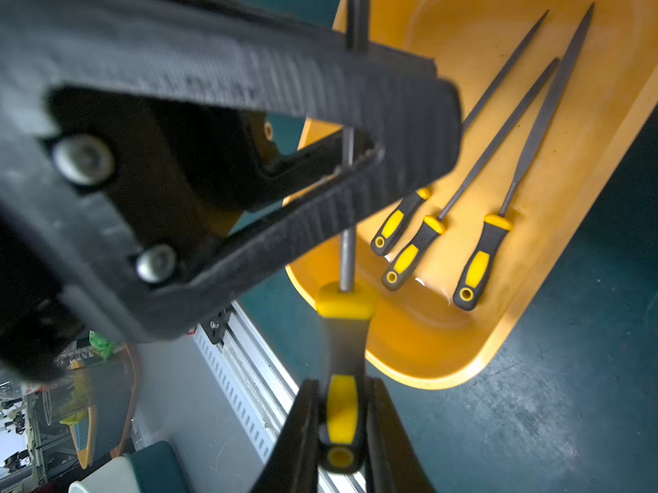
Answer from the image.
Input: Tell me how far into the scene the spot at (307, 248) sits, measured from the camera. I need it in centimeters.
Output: 6.2 cm.
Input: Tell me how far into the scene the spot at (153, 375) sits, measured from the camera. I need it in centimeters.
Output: 54.9 cm.
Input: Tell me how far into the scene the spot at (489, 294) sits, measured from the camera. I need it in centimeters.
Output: 18.7 cm.
